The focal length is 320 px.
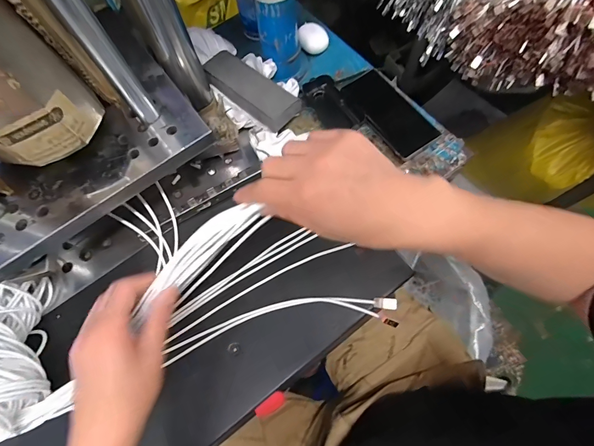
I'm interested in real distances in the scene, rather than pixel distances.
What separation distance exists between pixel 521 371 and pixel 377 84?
1.14m

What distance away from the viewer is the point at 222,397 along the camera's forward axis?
0.48 metres

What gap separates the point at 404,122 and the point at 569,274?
305 millimetres

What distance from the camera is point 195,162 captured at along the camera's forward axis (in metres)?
0.49

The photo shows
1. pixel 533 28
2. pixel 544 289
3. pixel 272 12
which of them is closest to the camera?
pixel 544 289

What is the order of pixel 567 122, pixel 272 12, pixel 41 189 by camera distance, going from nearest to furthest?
pixel 41 189
pixel 272 12
pixel 567 122

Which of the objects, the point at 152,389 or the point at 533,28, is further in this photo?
the point at 533,28

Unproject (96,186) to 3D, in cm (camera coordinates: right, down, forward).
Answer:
(-21.9, -4.0, 35.3)

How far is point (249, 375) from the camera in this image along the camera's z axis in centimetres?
51.6

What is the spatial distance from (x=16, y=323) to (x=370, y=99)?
0.58 metres

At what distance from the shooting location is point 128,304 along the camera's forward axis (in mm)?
288

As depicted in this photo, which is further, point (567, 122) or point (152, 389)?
point (567, 122)

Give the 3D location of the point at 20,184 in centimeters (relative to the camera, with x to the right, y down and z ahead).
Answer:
(-30.4, -4.2, 35.4)

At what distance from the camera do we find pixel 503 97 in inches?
49.91

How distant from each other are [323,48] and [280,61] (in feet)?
0.30

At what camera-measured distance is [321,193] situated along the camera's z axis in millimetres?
237

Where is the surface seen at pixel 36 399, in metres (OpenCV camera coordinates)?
(-0.286, 0.194, 0.355)

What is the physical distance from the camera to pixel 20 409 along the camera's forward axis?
0.35 m

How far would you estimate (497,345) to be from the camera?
1156mm

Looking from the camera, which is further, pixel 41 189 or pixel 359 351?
pixel 359 351

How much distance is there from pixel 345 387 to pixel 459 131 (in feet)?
3.96

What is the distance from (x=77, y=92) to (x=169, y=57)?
0.440ft

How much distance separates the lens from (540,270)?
295mm
